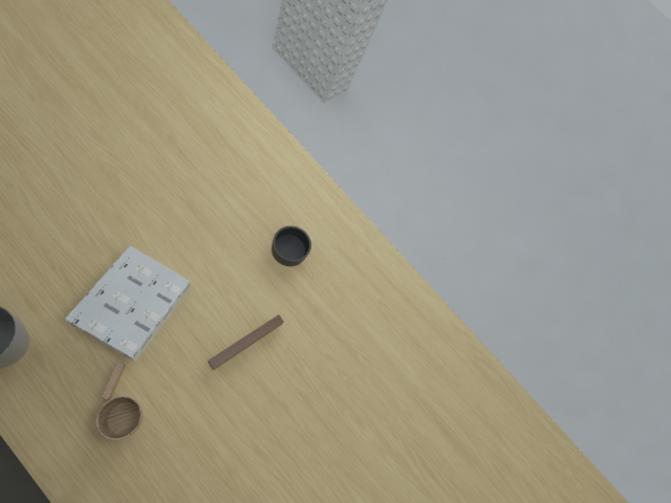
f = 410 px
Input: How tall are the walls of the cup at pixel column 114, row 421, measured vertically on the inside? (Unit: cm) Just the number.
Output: 5.1
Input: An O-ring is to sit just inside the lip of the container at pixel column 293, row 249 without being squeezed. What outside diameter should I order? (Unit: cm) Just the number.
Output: 7.1
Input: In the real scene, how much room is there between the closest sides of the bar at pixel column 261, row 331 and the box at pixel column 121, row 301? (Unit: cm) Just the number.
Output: 10.3
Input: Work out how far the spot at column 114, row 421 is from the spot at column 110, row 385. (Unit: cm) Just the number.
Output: 6.0
